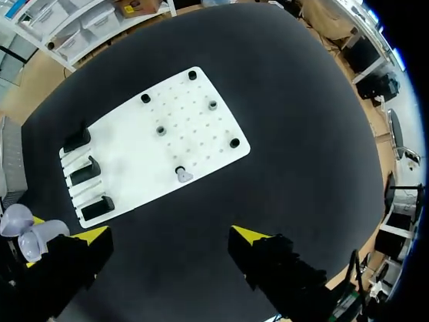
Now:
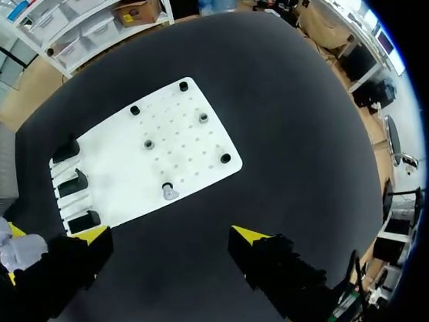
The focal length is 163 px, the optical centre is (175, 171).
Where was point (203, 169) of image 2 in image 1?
[214, 153]
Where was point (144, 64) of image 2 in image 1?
[151, 54]
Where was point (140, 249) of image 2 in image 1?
[153, 233]
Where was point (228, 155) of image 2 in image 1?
[237, 140]
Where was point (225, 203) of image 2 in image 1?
[235, 186]
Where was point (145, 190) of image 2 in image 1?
[158, 174]
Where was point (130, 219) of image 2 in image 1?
[144, 203]
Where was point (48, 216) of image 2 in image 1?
[60, 205]
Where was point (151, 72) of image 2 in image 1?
[159, 62]
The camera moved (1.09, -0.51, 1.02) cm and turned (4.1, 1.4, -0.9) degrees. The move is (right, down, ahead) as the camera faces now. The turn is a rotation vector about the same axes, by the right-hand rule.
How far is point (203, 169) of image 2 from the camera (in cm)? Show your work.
In image 1: (214, 153)
Lens distortion: small
Corrected for the turn = (214, 153) rotated by (-4.1, -1.4, 0.9) degrees = (210, 165)
Parallax in x = 210 - 203 = 7 px, too small to triangulate
Estimated depth: about 20.3 cm
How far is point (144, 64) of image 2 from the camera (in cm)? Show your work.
In image 1: (151, 54)
Lens distortion: too large to triangulate
Estimated depth: about 24.7 cm
